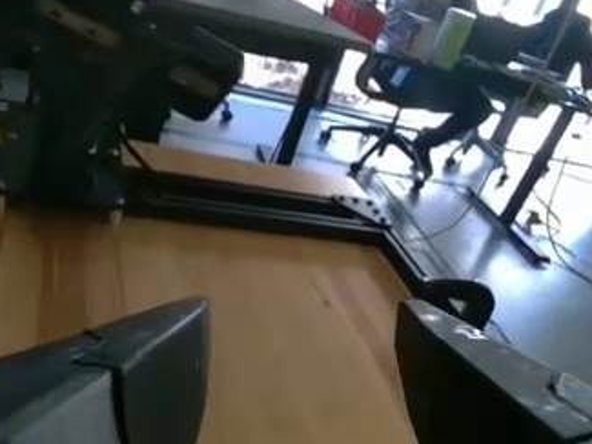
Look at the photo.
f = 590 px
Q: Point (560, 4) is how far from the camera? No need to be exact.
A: 139 inches.
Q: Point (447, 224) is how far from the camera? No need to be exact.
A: 122 inches.
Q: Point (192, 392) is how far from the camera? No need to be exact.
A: 3 inches.
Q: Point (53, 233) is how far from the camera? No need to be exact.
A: 21 inches.
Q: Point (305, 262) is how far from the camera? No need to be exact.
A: 25 inches.
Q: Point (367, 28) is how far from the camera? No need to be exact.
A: 96 inches.
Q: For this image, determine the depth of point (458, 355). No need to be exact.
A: 3 inches.
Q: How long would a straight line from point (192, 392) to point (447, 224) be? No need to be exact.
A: 123 inches.
